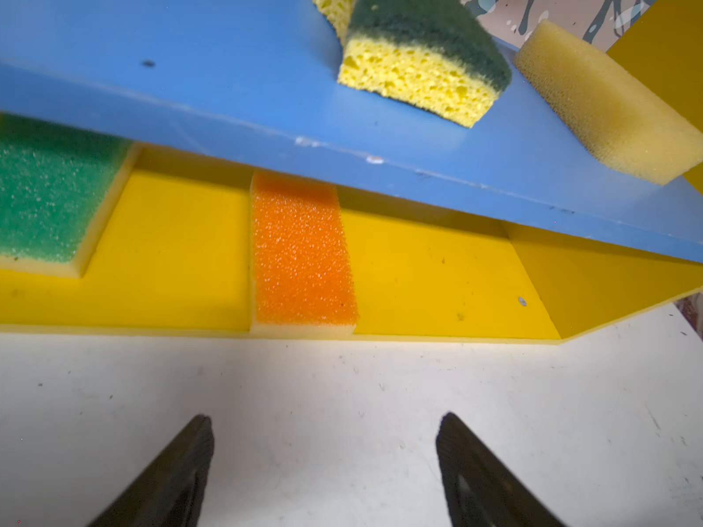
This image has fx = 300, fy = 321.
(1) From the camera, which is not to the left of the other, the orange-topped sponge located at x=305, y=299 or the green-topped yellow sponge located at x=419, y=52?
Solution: the green-topped yellow sponge
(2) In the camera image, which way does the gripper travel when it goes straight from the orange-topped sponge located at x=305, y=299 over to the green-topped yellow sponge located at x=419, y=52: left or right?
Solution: right
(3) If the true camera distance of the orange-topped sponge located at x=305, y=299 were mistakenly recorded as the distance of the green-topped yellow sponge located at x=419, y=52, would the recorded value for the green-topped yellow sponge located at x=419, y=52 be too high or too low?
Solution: too high
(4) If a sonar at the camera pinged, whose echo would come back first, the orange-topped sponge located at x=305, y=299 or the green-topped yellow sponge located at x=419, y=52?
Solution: the green-topped yellow sponge
